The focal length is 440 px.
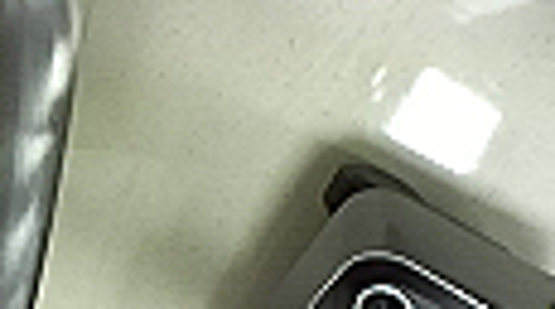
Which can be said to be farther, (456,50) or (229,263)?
(229,263)

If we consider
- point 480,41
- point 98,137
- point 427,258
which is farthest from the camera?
point 98,137

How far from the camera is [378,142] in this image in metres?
0.690

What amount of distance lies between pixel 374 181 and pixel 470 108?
18.4 cm

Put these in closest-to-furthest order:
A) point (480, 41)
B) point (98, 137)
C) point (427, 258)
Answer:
point (427, 258), point (480, 41), point (98, 137)

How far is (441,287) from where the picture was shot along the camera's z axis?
0.425m

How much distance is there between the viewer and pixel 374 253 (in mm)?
447

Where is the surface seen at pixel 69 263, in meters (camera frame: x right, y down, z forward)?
(-0.448, 0.235, 0.892)

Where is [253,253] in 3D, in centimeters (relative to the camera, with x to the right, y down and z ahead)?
(-4.4, 18.1, 78.7)

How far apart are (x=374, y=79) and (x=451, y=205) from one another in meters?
0.224

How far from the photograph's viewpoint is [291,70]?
692 millimetres

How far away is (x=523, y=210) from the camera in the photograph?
67.2 cm

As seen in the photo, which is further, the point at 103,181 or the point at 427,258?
the point at 103,181

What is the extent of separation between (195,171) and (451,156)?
412mm

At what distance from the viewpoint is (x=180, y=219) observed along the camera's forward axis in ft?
2.629

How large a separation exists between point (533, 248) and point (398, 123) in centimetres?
27.2

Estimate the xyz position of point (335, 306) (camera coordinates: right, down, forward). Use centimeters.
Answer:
(6.1, 16.2, 46.5)

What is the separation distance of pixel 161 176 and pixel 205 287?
237mm

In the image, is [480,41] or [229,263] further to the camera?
[229,263]

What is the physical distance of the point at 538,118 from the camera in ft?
2.108

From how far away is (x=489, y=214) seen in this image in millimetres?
683

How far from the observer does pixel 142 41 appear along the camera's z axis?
0.725 meters

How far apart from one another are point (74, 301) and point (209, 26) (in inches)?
26.53
